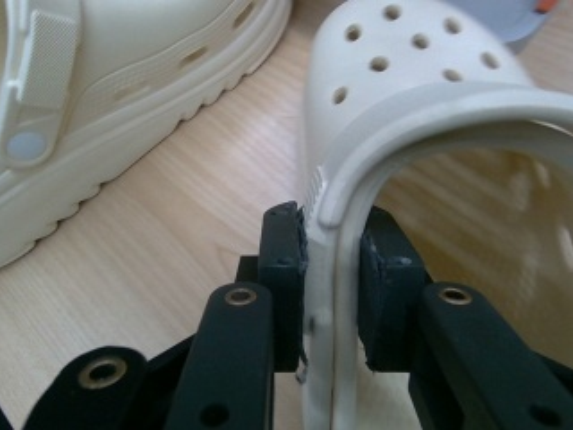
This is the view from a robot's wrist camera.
the point at <321, 395> z distance from camera (centimetres):
9
the point at <104, 142> z distance from camera (centimetres):
20
the point at <459, 251> z distance from camera (centimetres):
17
the point at <264, 38> z distance from camera (centimetres):
23
the point at <299, 58> z distance from camera (centimetres):
23
the point at <477, 138> z distance from camera (centimetres):
9
range the point at <104, 142> to the point at <509, 31> (centimetres):
22
